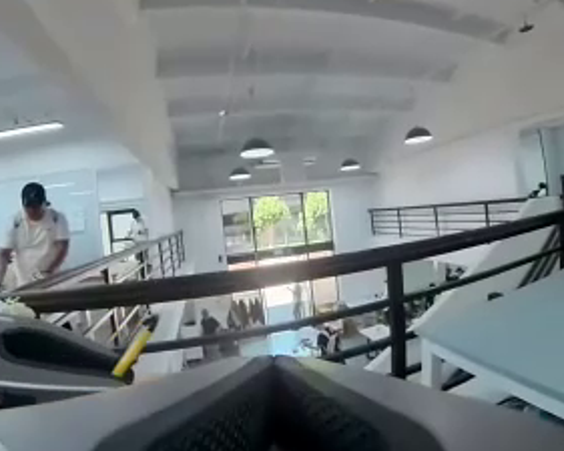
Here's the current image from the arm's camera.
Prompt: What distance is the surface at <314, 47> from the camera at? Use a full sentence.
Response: From the lens, the surface at <314, 47> is about 427.5 cm away.

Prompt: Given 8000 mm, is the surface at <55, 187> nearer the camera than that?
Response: yes

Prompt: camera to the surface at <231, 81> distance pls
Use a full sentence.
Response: The surface at <231, 81> appears at a camera distance of 484.1 cm.

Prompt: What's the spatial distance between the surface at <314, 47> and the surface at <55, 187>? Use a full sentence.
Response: In the real scene, the surface at <314, 47> and the surface at <55, 187> are separated by 507.6 cm, point to point.

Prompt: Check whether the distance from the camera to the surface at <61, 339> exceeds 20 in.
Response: no

